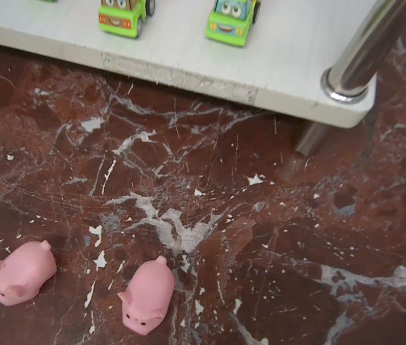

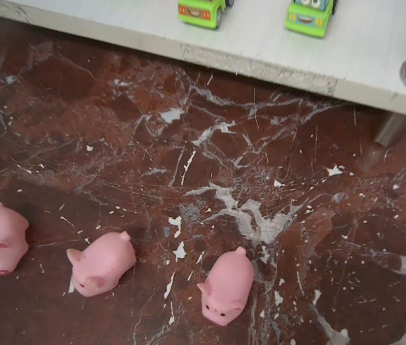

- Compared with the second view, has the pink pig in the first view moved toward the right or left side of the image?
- left
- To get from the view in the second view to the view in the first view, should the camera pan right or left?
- right
